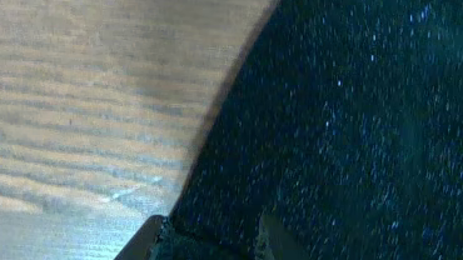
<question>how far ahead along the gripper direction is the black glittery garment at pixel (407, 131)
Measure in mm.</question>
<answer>148 mm</answer>
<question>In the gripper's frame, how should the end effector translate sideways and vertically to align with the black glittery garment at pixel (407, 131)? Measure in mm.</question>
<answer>right: 128 mm / down: 64 mm</answer>
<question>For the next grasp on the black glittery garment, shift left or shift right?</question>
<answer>right</answer>
